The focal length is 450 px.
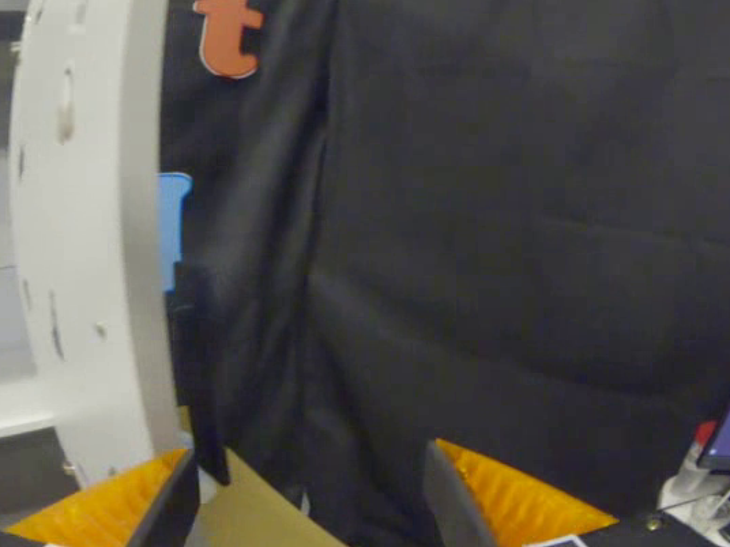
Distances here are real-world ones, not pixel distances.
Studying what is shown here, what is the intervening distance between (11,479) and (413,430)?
39.24 inches

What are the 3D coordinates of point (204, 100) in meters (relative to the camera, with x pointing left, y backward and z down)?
(0.399, -1.017, -0.518)

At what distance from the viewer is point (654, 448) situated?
73.6 centimetres

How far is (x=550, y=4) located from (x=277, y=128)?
0.797m

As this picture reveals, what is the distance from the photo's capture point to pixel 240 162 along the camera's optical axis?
1.132 metres

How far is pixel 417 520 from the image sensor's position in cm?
123.6

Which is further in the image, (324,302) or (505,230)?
(324,302)

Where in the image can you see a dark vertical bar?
(199, 373)

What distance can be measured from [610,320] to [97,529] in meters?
0.912

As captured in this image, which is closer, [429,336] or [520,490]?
[520,490]

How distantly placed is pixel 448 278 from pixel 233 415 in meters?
0.812

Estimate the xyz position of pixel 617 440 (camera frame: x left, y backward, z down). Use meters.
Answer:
(-0.561, -0.796, 0.404)

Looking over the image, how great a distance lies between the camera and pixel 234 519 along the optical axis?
25.88 inches

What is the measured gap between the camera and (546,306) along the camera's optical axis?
35.00 inches

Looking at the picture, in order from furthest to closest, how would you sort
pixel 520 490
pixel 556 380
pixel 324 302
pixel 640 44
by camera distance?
1. pixel 324 302
2. pixel 556 380
3. pixel 640 44
4. pixel 520 490

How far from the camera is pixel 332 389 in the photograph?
1.410 metres

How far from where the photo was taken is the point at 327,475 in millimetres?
1435

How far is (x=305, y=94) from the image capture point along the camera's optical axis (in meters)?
1.162
